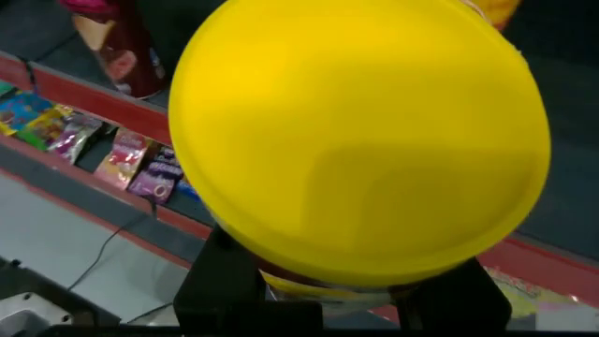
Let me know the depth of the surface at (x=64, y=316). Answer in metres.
Looks like 0.363 m.

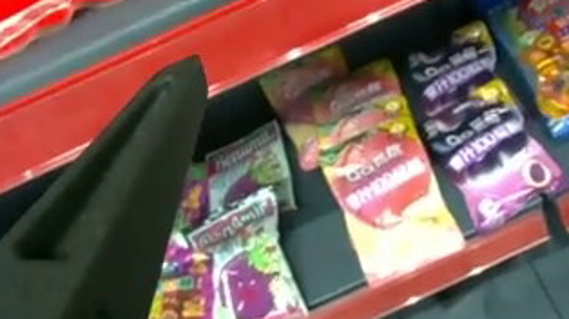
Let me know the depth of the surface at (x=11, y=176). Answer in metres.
Looks like 0.352 m.

